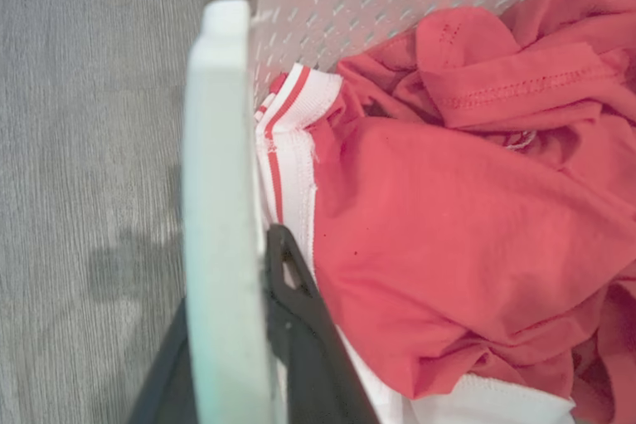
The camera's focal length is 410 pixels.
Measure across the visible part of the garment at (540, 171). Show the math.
Real span ≈ 19.3 cm
Endpoints: (513, 5), (583, 421)
Span in the image = √((583 - 513)² + (421 - 5)²) = 422 px
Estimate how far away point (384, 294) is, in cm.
16.5
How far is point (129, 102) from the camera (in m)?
0.37
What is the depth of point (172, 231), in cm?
36.3
